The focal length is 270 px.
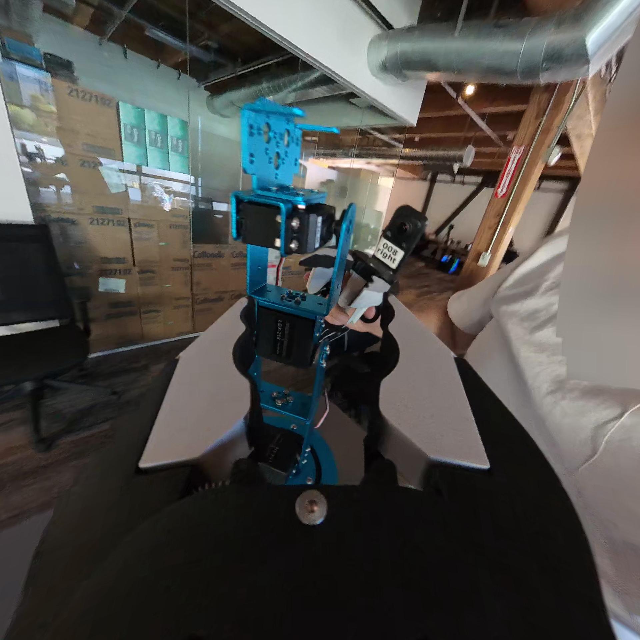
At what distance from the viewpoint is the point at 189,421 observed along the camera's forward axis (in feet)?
0.230

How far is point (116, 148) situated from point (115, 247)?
626 millimetres

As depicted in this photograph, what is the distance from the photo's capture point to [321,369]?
0.633ft

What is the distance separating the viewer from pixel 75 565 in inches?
1.83

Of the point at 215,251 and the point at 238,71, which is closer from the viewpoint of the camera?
the point at 215,251

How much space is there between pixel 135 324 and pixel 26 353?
35.35 inches

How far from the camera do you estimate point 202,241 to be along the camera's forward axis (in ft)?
7.505

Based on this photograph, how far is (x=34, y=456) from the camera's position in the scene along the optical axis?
1.300 metres

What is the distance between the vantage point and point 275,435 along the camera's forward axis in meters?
0.237

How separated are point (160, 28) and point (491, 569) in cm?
484.0

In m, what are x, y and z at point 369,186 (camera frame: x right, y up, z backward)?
(0.631, 1.712, -3.444)

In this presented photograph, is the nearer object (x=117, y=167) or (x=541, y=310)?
(x=541, y=310)

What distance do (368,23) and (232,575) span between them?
3632 mm

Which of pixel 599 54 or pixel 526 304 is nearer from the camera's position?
pixel 526 304

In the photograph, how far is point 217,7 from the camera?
2854 mm

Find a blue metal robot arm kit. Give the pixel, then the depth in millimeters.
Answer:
(274, 221), 126 millimeters

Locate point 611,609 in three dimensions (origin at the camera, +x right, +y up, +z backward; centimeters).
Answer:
(24.0, -23.9, -22.1)

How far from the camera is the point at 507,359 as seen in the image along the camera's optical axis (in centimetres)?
32.5
